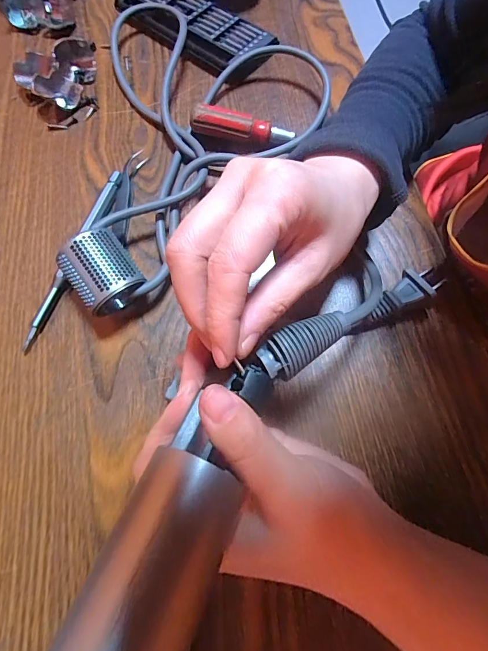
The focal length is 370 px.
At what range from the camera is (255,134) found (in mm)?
275

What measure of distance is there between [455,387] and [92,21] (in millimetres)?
458

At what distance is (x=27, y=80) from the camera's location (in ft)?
0.97

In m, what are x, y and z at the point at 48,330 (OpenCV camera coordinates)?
(-0.127, 0.000, 0.258)

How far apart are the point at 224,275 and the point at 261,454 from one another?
67mm

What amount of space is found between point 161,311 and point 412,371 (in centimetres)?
16.9

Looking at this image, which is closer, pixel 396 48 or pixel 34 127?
pixel 396 48

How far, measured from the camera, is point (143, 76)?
0.31 meters

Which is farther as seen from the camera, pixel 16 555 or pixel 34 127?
pixel 34 127

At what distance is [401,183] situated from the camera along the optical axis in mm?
194

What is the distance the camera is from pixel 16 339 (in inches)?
10.15

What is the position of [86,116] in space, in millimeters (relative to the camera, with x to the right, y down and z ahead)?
(-137, -182, 302)

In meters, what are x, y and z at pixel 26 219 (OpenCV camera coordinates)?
(-0.163, -0.082, 0.279)

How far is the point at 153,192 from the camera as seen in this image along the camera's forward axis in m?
0.28

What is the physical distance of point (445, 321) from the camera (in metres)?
0.25

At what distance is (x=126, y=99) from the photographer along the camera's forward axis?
0.994 feet

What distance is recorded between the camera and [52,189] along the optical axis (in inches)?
11.21

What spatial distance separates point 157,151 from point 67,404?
196 mm

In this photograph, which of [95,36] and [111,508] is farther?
[95,36]

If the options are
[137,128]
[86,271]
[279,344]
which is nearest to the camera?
[279,344]

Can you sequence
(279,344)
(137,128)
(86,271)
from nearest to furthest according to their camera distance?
1. (279,344)
2. (86,271)
3. (137,128)

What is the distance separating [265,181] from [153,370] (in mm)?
156

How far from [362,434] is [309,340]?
0.10m
